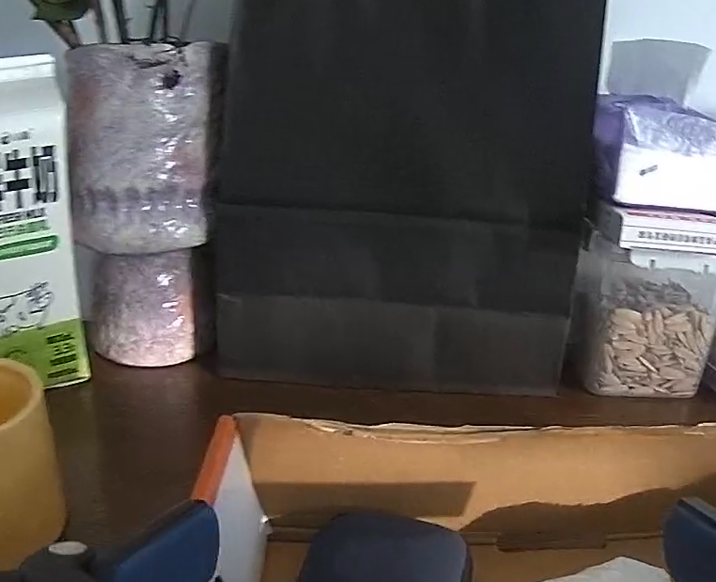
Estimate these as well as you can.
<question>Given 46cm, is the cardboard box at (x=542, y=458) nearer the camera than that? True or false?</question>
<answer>true</answer>
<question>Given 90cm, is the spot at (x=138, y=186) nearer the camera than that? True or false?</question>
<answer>true</answer>
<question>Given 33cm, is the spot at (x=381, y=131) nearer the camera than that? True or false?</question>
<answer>false</answer>
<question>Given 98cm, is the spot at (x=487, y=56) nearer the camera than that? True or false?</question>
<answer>true</answer>
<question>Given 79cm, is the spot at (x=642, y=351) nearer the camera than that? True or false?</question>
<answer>true</answer>
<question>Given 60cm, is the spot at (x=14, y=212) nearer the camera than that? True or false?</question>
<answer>true</answer>
